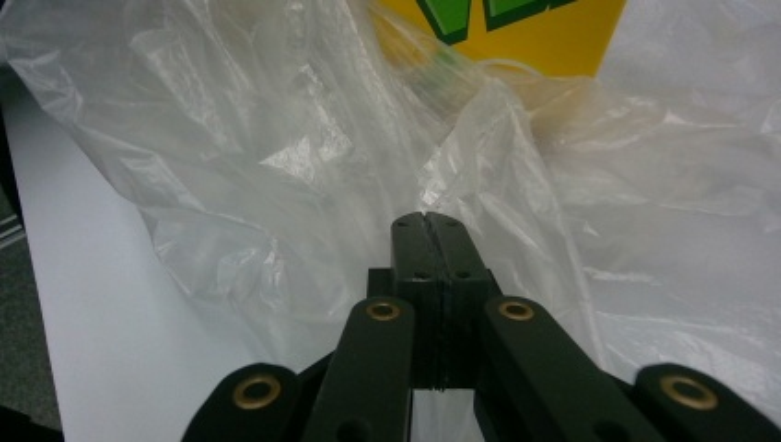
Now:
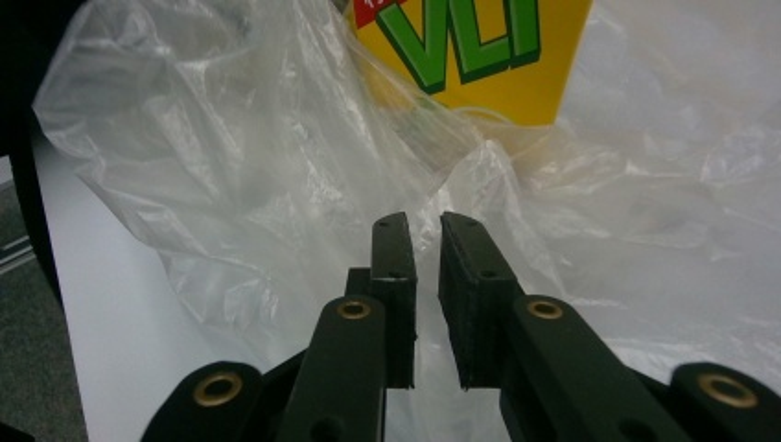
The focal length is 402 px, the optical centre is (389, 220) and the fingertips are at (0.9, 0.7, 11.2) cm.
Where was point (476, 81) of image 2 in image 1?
[504, 27]
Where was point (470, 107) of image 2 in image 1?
[496, 59]
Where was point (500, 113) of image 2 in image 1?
[528, 65]
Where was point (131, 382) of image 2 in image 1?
[112, 367]
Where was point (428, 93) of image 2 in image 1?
[447, 43]
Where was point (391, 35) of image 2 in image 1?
out of view
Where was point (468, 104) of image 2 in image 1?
[494, 55]
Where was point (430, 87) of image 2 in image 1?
[449, 36]
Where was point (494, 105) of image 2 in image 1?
[523, 56]
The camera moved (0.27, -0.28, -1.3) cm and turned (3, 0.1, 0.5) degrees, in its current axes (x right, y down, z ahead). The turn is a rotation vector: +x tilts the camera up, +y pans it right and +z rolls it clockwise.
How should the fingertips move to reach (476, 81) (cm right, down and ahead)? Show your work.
In image 1: (504, 27)
Lens distortion: small
With the camera's turn undone = (504, 27) rotated by (-3, -0.1, -0.5) degrees = (499, 51)
Disparity in y = 51 − 81 = -30 px
Pixels from centre = 51 − 220 = -169 px
Depth = (focal length × move down − pixels from centre × move ahead) ÷ disparity = (402 × (-0.28) − (-169) × (-1.3)) ÷ (-30) = (-112.56 − 219.7) ÷ (-30) = -332.26 ÷ (-30) = 11.1 cm
Right of the camera = (x − centre x) × depth ÷ focal length = (476 − 389) × 11.1 ÷ 402 = 2.4 cm
Down from the camera = (y − centre y) × depth ÷ focal length = (81 − 220) × 11.1 ÷ 402 = -3.8 cm
From the fingertips = (right, down, depth) − fingertips = (2.4, -3.8, 11.1) − (0.9, 0.7, 11.2) = (1.5, -4.5, -0.1) cm
Is that point where the fingertips would close? no
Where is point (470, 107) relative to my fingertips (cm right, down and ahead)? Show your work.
In image 1: (496, 59)
Lens distortion: small
With the camera's turn undone = (496, 59) rotated by (-3, -0.1, -0.5) degrees = (492, 82)
Disparity in y = 82 − 107 = -25 px
Pixels from centre = 82 − 220 = -138 px
Depth = (focal length × move down − pixels from centre × move ahead) ÷ disparity = (402 × (-0.28) − (-138) × (-1.3)) ÷ (-25) = (-112.56 − 179.4) ÷ (-25) = -291.96 ÷ (-25) = 11.7 cm
Right of the camera = (x − centre x) × depth ÷ focal length = (470 − 389) × 11.7 ÷ 402 = 2.4 cm
Down from the camera = (y − centre y) × depth ÷ focal length = (107 − 220) × 11.7 ÷ 402 = -3.3 cm
From the fingertips = (right, down, depth) − fingertips = (2.4, -3.3, 11.7) − (0.9, 0.7, 11.2) = (1.5, -4.0, 0.5) cm
Is that point where the fingertips would close? no
